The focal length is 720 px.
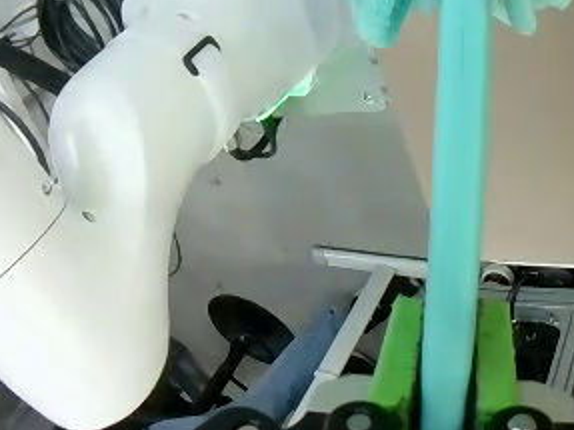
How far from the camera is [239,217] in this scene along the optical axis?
7.232 ft

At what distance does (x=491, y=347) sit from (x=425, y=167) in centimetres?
35.3

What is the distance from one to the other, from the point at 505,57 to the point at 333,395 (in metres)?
0.318

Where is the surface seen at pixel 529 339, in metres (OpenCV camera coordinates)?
(0.547, 0.295, 1.588)

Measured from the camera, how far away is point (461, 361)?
13.2 centimetres

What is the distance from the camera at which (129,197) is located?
0.449 meters

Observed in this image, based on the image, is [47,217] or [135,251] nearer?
[47,217]

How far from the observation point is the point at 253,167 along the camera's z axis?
2.007 meters

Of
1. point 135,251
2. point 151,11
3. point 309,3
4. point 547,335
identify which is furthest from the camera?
point 547,335

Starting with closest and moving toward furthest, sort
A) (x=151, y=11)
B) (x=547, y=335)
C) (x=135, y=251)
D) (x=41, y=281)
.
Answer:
(x=41, y=281) → (x=135, y=251) → (x=151, y=11) → (x=547, y=335)

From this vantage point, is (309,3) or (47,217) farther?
(309,3)

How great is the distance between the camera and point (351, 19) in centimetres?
60.3

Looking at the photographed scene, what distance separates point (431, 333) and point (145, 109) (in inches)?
13.98

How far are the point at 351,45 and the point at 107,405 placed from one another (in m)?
0.366

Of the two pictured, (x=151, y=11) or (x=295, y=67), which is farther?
(x=295, y=67)

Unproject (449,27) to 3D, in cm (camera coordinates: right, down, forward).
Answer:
(2.9, -3.4, 12.7)

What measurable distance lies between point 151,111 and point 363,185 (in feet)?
4.721

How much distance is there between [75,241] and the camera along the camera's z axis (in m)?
0.418

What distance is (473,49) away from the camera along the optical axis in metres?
0.127

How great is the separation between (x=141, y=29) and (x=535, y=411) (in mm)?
441

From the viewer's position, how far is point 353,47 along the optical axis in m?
0.619

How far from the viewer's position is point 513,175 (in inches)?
17.90

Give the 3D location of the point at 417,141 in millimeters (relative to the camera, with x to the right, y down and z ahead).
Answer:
(87, -49, 478)
